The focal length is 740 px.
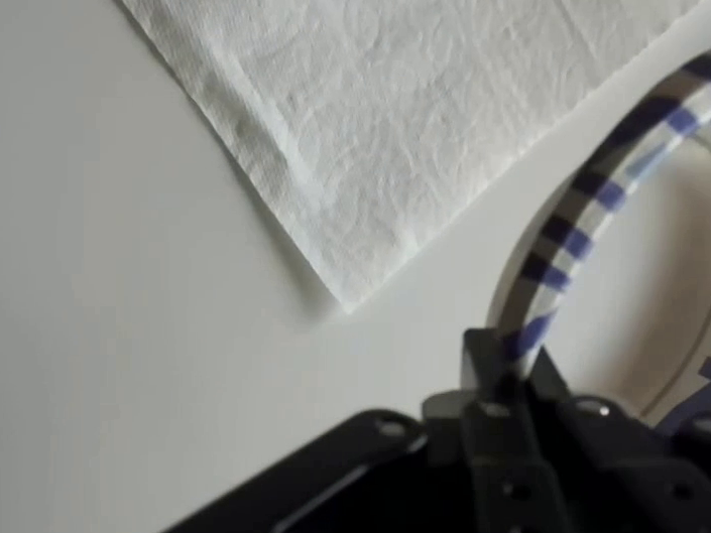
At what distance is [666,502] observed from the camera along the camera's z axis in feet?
0.306

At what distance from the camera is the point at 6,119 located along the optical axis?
236 mm

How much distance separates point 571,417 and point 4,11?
213 mm

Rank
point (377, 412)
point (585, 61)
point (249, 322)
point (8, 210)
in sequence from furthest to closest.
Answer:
point (585, 61) → point (249, 322) → point (8, 210) → point (377, 412)

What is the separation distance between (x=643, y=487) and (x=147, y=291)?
195 millimetres

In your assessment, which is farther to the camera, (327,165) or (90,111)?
(327,165)

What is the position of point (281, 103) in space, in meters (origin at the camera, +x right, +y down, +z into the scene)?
(-0.027, -0.061, 0.279)

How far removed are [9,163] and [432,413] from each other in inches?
6.65

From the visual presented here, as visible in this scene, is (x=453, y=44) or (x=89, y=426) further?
(x=453, y=44)

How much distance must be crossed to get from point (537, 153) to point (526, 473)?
25.9 centimetres

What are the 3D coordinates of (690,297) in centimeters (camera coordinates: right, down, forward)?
(9.6, 0.9, 21.2)

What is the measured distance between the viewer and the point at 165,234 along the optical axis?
0.850 ft

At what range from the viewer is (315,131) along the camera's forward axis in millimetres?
285

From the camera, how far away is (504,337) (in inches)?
5.73

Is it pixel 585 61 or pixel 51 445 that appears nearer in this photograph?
pixel 51 445

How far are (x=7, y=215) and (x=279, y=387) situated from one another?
0.111 metres

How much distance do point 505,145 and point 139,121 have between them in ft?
0.520

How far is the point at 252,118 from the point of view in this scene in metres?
0.274

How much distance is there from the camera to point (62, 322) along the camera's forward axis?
24.3 cm

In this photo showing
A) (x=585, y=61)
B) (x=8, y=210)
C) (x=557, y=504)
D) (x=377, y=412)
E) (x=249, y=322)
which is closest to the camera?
(x=557, y=504)

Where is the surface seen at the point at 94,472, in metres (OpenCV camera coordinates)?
(-0.088, 0.069, 0.247)

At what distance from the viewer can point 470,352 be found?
153mm

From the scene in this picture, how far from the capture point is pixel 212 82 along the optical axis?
0.874ft
